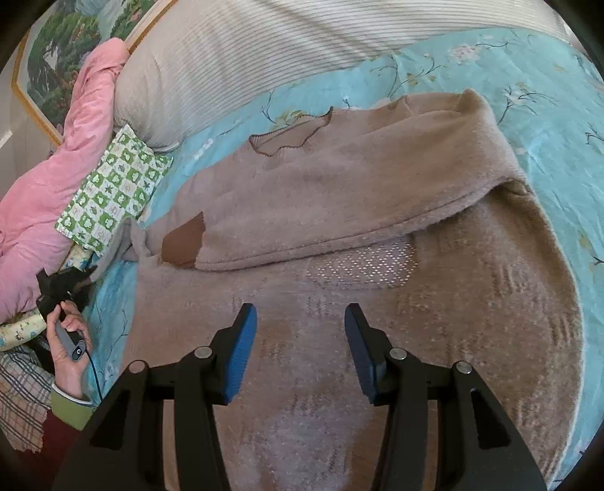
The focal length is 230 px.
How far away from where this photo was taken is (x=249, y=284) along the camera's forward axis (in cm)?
19.7

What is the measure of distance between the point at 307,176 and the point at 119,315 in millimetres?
392

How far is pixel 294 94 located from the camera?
0.350 metres

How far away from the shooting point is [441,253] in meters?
0.126

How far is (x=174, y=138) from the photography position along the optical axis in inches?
20.35

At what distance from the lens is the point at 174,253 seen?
0.913 ft

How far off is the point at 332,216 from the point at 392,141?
0.096 metres

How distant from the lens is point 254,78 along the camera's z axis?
38.2 cm

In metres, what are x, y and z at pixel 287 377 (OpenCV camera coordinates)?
(-0.010, 0.087, 0.147)

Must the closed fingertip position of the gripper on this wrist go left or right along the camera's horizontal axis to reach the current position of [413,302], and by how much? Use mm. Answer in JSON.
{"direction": "right", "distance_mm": 65}

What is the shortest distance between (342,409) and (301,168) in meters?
0.222

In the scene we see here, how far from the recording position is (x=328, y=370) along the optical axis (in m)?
0.136

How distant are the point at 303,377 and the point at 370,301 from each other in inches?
2.64

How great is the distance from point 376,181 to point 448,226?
0.070m

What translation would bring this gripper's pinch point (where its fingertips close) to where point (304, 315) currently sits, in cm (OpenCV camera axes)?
(0.1, 0.8, 3.3)

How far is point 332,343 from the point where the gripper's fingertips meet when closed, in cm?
3.3

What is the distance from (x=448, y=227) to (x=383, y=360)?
4.01 inches

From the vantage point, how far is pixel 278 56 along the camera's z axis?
338 mm

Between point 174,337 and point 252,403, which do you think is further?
point 174,337

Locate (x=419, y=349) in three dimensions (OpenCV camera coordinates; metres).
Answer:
(0.065, 0.053, 0.110)

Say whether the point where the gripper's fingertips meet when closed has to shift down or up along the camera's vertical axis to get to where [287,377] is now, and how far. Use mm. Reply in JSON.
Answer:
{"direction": "down", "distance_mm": 50}

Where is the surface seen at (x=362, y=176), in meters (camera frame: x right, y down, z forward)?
(0.052, -0.065, 0.189)

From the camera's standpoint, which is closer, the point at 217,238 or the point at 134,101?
the point at 217,238

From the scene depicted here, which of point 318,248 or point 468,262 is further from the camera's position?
point 318,248

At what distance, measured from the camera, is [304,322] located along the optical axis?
16.0 cm

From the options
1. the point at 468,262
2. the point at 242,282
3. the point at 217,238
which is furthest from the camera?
the point at 217,238

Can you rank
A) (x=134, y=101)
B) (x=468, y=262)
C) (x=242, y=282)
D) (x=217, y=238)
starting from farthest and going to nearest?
(x=134, y=101) > (x=217, y=238) > (x=242, y=282) > (x=468, y=262)
